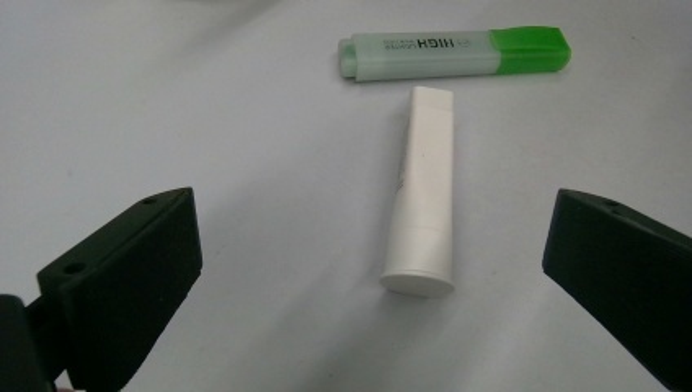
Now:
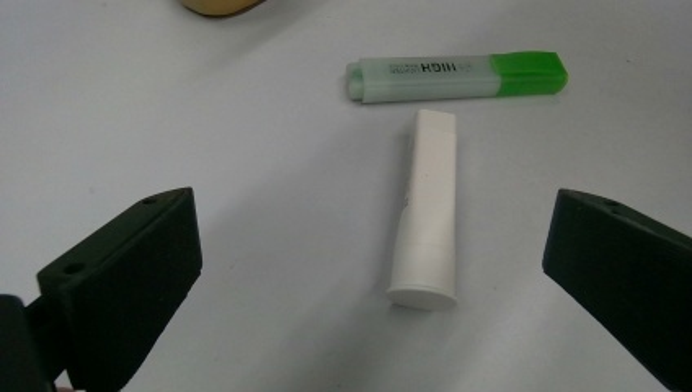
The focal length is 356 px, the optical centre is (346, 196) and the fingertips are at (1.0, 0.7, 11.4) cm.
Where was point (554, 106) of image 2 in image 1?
[556, 85]
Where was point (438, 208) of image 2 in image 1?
[434, 189]
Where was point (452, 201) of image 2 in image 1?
[450, 182]
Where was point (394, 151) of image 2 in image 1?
[389, 132]
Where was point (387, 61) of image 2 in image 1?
[381, 36]
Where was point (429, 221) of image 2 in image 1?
[425, 203]
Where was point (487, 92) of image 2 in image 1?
[486, 69]
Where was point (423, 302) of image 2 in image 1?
[419, 288]
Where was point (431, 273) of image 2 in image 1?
[427, 258]
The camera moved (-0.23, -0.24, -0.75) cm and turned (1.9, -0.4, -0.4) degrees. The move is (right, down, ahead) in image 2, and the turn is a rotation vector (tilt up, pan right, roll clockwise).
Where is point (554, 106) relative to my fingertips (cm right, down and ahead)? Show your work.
In image 1: (556, 85)
Lens distortion: small
Without the rotation = (556, 85) rotated by (-1.9, 0.4, 0.4) degrees = (558, 99)
Shift in y = 99 - 106 = -7 px, too small to triangulate
Depth by eye ≈ 20.1 cm
Right of the camera ≈ 11.9 cm
Down from the camera ≈ -5.1 cm
From the fingertips = (right, down, depth) - fingertips = (11.9, -5.1, 20.1) - (1.0, 0.7, 11.4) = (10.9, -5.8, 8.7) cm
Between the fingers? no
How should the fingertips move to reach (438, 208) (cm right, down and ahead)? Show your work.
In image 1: (434, 189)
Lens distortion: small
Without the rotation = (434, 189) rotated by (-1.9, 0.4, 0.4) degrees = (437, 201)
Shift in y = 201 - 208 = -7 px, too small to triangulate
Depth by eye ≈ 14.4 cm
Right of the camera = (x - centre x) * depth / focal length = (438 - 346) * 14.4 / 356 = 3.7 cm
Down from the camera = (y - centre y) * depth / focal length = (208 - 196) * 14.4 / 356 = 0.5 cm
From the fingertips = (right, down, depth) - fingertips = (3.7, 0.5, 14.4) - (1.0, 0.7, 11.4) = (2.7, -0.2, 3.0) cm
Between the fingers? no
